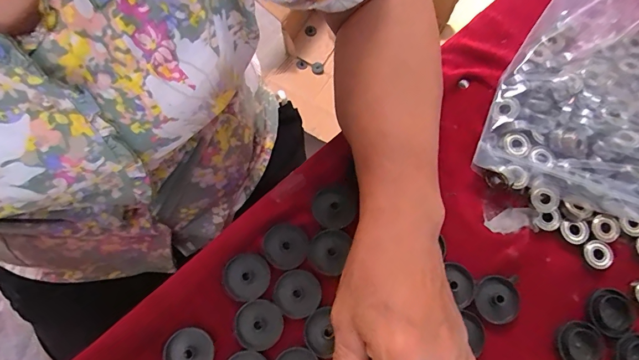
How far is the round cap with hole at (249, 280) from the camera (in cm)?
28.3
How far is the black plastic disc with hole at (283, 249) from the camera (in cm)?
29.3
